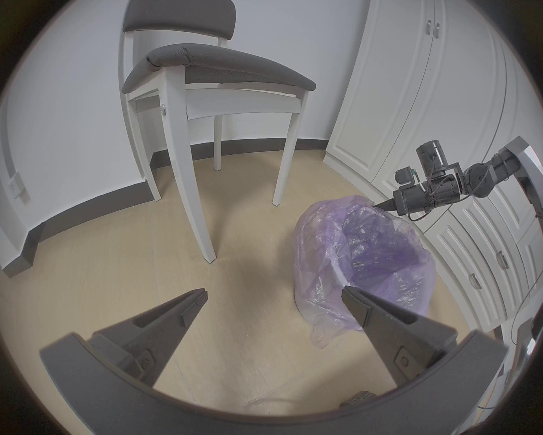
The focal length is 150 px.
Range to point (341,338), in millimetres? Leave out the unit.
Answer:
292
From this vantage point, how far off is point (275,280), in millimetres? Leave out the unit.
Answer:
386
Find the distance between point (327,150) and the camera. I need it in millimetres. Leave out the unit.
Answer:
926
